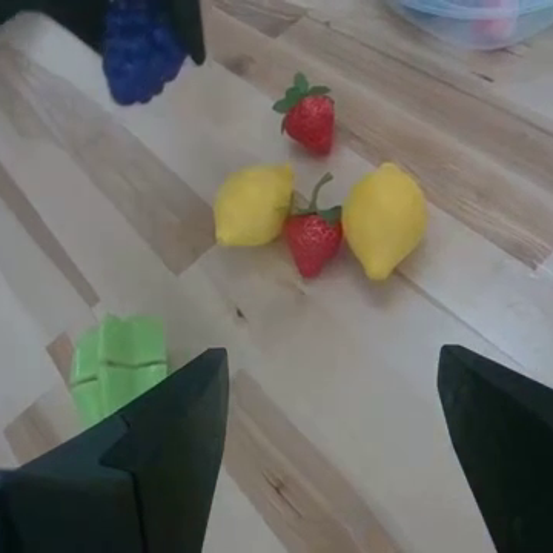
which way does the lemons at pixel column 386, row 218 need to move to get to the star fruit at pixel column 119, row 364? left or right? left
To get to the lemons at pixel column 386, row 218, what vertical direction in the photo does the star fruit at pixel column 119, row 364 need to move in? up
